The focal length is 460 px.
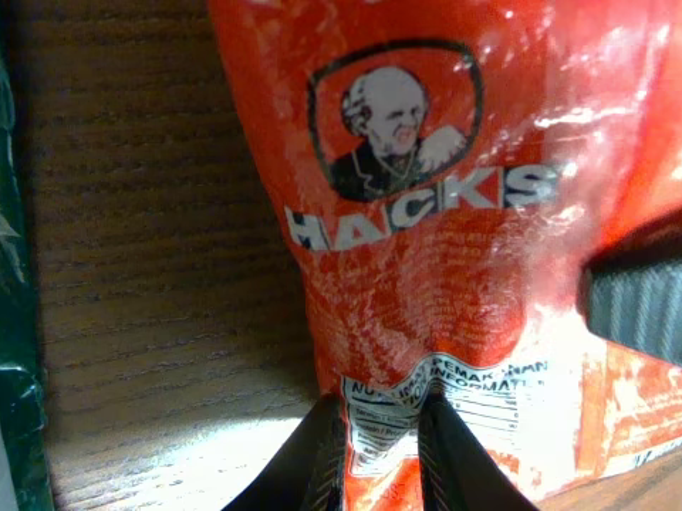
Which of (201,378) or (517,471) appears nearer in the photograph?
(201,378)

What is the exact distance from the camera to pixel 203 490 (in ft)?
0.32

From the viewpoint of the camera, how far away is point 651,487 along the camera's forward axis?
0.531ft

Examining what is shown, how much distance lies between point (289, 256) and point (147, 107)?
0.03m

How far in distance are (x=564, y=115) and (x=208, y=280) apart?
2.51 inches

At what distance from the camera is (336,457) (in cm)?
8.4

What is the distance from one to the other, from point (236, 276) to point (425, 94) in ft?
0.15

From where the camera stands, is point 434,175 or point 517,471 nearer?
point 434,175

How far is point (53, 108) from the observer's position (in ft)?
0.22

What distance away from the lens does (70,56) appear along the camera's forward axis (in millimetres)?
64

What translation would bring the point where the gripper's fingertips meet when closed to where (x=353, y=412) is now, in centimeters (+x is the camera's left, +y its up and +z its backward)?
(0.4, 0.4, 0.8)

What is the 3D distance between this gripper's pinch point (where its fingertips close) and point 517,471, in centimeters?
4.4

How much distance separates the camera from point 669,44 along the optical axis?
67mm

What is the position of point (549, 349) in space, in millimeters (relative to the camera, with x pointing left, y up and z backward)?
(-43, -20, -92)

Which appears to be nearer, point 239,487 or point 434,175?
point 434,175

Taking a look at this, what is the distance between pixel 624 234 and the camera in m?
0.08

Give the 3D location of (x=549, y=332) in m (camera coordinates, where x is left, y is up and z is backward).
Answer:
(-0.042, -0.016, -0.090)

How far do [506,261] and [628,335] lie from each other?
0.03 meters

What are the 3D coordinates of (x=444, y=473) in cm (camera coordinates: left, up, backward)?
(-1.5, -3.2, -6.6)

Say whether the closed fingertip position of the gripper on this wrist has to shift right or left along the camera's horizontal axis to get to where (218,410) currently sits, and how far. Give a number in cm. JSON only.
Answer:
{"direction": "left", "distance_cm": 3.0}

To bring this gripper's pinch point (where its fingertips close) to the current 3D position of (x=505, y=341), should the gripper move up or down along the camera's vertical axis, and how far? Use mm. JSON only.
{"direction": "up", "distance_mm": 17}

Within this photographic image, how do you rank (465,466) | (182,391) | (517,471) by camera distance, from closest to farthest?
(465,466)
(182,391)
(517,471)

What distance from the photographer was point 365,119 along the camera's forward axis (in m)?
0.06

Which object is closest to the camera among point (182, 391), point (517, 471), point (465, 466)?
point (465, 466)

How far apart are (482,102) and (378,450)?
2.68 inches

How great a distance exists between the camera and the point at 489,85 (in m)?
0.06
